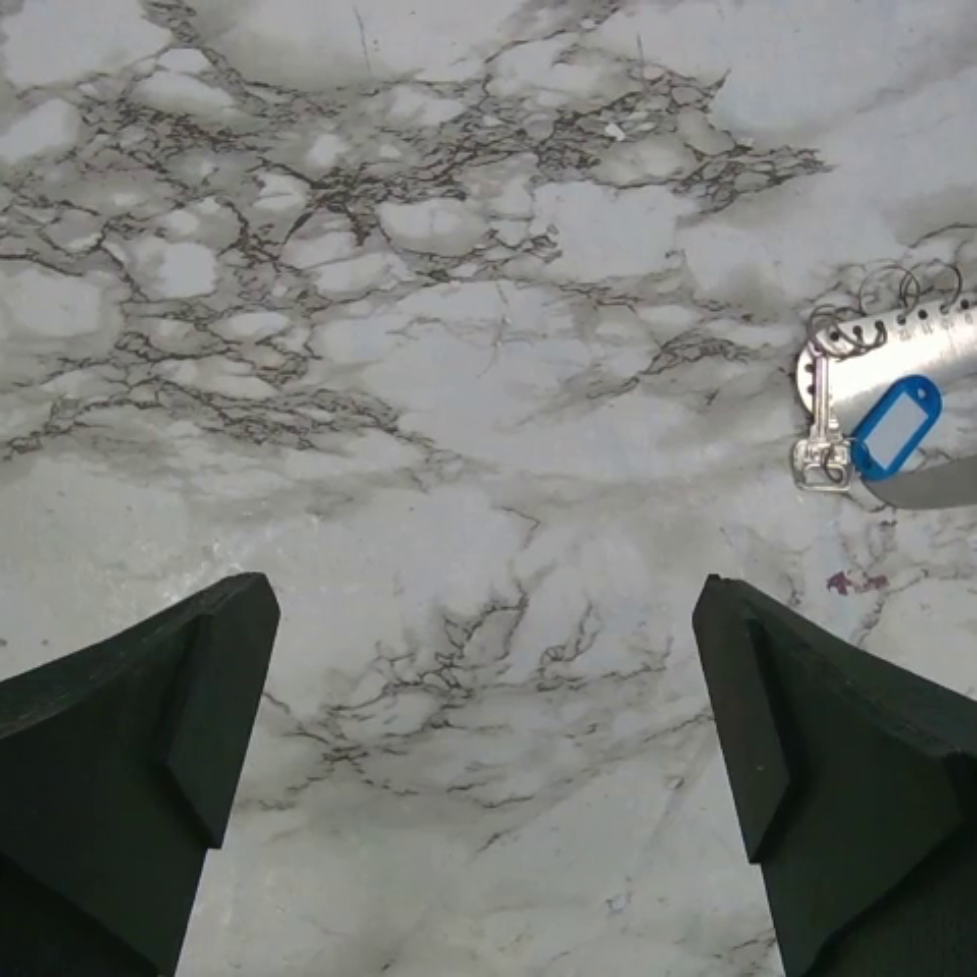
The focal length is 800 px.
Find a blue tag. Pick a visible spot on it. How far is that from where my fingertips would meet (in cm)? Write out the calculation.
Where the fingertips would meet: pixel (483, 599), depth ≈ 14.9 cm
Blue tag: pixel (898, 430), depth ≈ 31.2 cm
Ahead = object depth - fingertip depth = 31.2 - 14.9 = 16.3 cm
Right of the fingertips ≈ 15.6 cm
Down from the fingertips ≈ -4.6 cm
Total distance = sqrt(ahead^2 + right^2 + down^2) = sqrt(16.3^2 + 15.6^2 + (-4.6)^2) = 23.0 cm
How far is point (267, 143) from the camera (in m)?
0.293
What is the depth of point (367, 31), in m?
0.305
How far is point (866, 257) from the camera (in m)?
0.322
